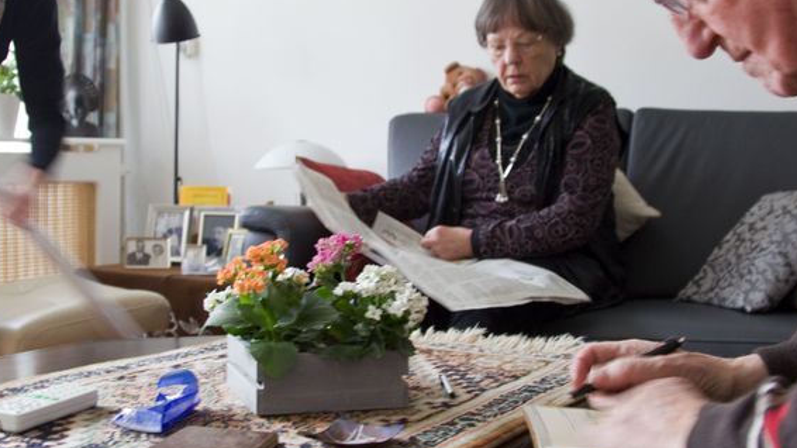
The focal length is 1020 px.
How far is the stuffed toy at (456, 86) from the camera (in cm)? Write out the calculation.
Opposite edges: (424, 111), (481, 68)
Actual size ≈ 22.4 cm
Size in pixels = √((481 − 424)² + (111 − 68)²) = 71 px
Depth = focal length × actual size / size in pixels = 1020 × 22.4 / 71 = 321.8 cm
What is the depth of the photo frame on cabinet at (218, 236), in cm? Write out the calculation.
Opposite edges: (218, 207), (218, 258)
Actual size ≈ 16.6 cm
Size in pixels = 258 − 207 = 51 px
Depth = focal length × actual size / size in pixels = 1020 × 16.6 / 51 = 332.0 cm
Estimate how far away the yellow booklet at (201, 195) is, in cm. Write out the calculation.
Opposite edges: (178, 195), (230, 195)
Actual size ≈ 18.0 cm
Size in pixels = 230 − 178 = 52 px
Depth = focal length × actual size / size in pixels = 1020 × 18.0 / 52 = 353.1 cm
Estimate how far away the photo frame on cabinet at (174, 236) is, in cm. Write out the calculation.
Opposite edges: (171, 204), (171, 264)
Actual size ≈ 20.2 cm
Size in pixels = 264 − 204 = 60 px
Depth = focal length × actual size / size in pixels = 1020 × 20.2 / 60 = 343.4 cm
